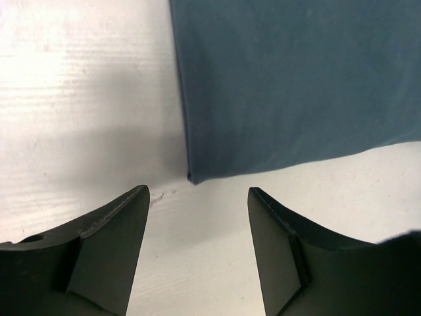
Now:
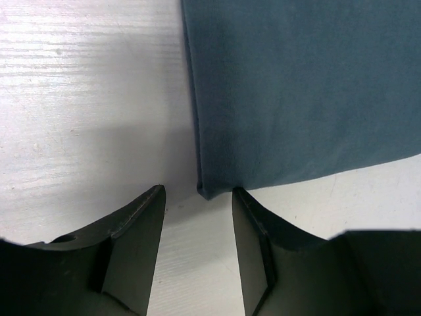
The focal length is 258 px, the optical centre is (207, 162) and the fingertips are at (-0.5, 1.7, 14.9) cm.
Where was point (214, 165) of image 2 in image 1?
[200, 157]
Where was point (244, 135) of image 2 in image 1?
[221, 134]
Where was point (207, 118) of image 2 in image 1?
[194, 120]
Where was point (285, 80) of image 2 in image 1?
[252, 92]
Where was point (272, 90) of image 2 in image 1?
[243, 99]
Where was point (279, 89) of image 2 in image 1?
[248, 98]
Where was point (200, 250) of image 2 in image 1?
[191, 230]
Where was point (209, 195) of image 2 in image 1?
[196, 182]
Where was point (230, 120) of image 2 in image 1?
[212, 122]
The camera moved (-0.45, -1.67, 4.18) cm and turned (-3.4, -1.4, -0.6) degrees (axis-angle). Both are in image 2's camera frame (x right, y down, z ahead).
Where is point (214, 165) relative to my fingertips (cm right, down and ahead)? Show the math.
In image 1: (200, 157)
Lens distortion: small
With the camera's turn undone = (200, 157) rotated by (3.4, 1.4, 0.6) degrees = (206, 142)
Parallax in y = 142 - 165 = -23 px
Pixels from centre = 142 - 162 = -20 px
Depth = (focal length * move down - pixels from centre * move ahead) / parallax = (258 * (-1.67) - (-20) * 4.18) / (-23) = (-430.86 - (-83.6)) / (-23) = -347.26 / (-23) = 15.1 cm
Right of the camera = (x - centre x) * depth / focal length = (214 - 207) * 15.1 / 258 = 0.4 cm
Down from the camera = (y - centre y) * depth / focal length = (165 - 162) * 15.1 / 258 = 0.2 cm
Offset = (right, down, depth) - fingertips = (0.4, 0.2, 15.1) - (-0.5, 1.7, 14.9) = (0.9, -1.5, 0.2) cm
Between the fingers? maybe
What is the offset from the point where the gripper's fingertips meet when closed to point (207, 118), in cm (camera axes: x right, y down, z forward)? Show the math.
In image 1: (194, 120)
Lens distortion: small
With the camera's turn undone = (194, 120) rotated by (3.4, 1.4, 0.6) degrees = (201, 104)
Parallax in y = 104 - 118 = -14 px
Pixels from centre = 104 - 162 = -58 px
Depth = (focal length * move down - pixels from centre * move ahead) / parallax = (258 * (-1.67) - (-58) * 4.18) / (-14) = (-430.86 - (-242.44)) / (-14) = -188.42 / (-14) = 13.5 cm
Right of the camera = (x - centre x) * depth / focal length = (207 - 207) * 13.5 / 258 = 0.0 cm
Down from the camera = (y - centre y) * depth / focal length = (118 - 162) * 13.5 / 258 = -2.3 cm
Offset = (right, down, depth) - fingertips = (0.0, -2.3, 13.5) - (-0.5, 1.7, 14.9) = (0.5, -4.0, -1.4) cm
Between the fingers? no
